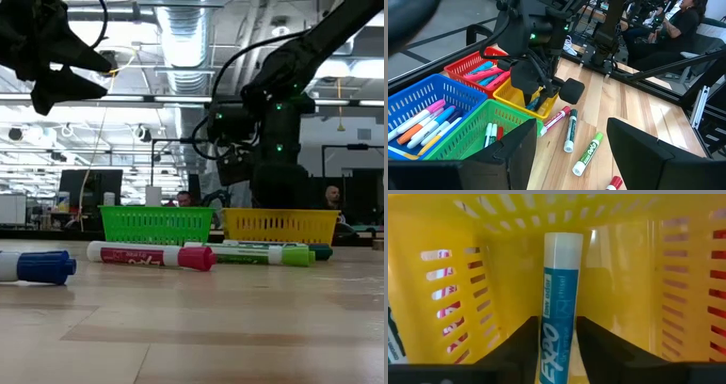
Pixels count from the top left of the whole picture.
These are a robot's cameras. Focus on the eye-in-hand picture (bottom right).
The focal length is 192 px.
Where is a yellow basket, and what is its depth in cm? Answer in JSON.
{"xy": [497, 247], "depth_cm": 10.3}
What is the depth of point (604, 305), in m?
0.107
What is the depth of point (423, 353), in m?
0.063
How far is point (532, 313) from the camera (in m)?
0.111
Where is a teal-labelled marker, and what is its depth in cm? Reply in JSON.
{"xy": [557, 324], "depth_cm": 8.6}
